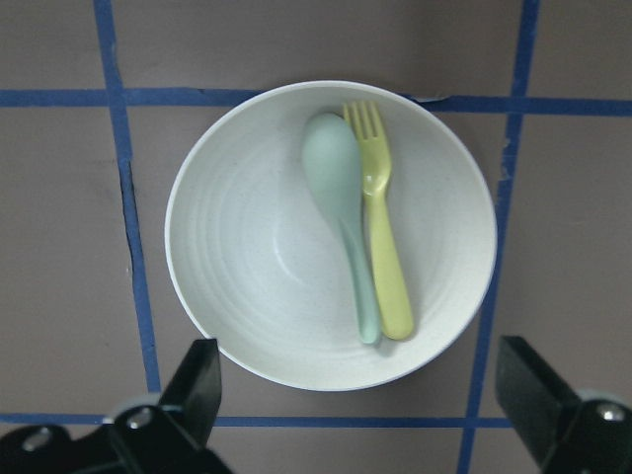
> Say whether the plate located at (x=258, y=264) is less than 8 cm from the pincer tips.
No
